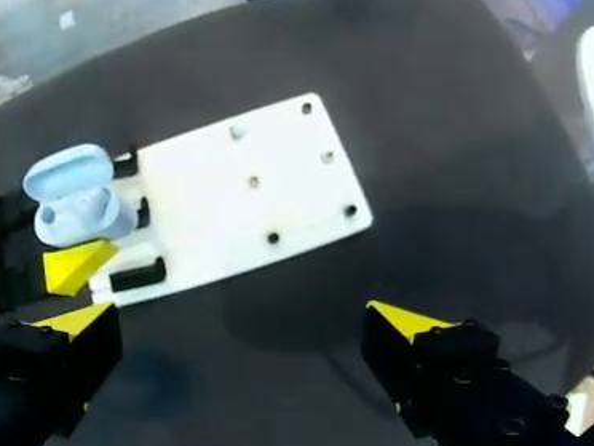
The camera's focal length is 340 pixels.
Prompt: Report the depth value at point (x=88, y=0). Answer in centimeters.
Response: about 127.8 centimeters

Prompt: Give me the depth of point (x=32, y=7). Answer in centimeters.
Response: about 127.8 centimeters

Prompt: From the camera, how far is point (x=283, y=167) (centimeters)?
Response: about 34.1 centimeters

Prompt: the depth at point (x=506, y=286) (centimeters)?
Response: about 33.0 centimeters

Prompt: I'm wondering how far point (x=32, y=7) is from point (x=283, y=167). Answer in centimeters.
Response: about 223.2 centimeters

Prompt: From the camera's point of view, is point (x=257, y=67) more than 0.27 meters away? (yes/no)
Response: yes

